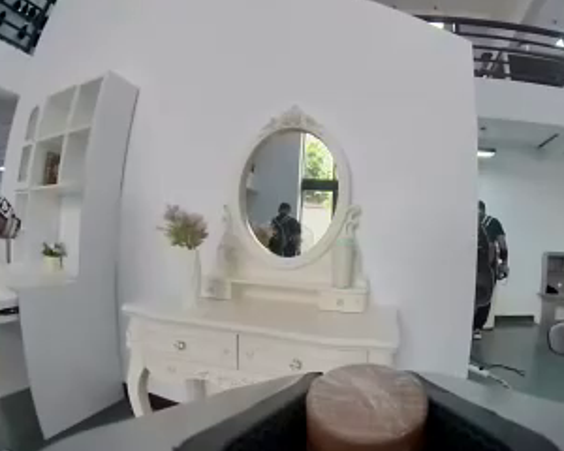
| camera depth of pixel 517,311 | 2.87 meters. |
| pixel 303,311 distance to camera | 1.02 meters. |
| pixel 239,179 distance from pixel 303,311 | 0.65 meters. |
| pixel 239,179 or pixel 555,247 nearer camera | Pixel 239,179. |
